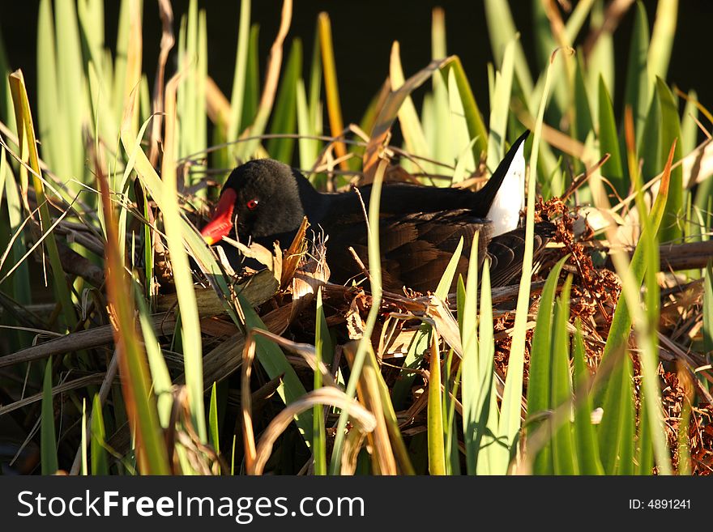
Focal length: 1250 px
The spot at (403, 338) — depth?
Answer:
Approximately 0.941 m.
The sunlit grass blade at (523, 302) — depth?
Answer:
Approximately 0.818 m.
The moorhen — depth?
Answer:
Approximately 1.089 m.
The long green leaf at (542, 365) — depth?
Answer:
Approximately 0.811 m.
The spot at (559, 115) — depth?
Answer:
Approximately 1.464 m.
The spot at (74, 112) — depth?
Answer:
Approximately 1.334 m.
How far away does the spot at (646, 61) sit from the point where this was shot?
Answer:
Approximately 1.374 m.
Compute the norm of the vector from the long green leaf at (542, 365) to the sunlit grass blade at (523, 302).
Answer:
Approximately 0.043 m.
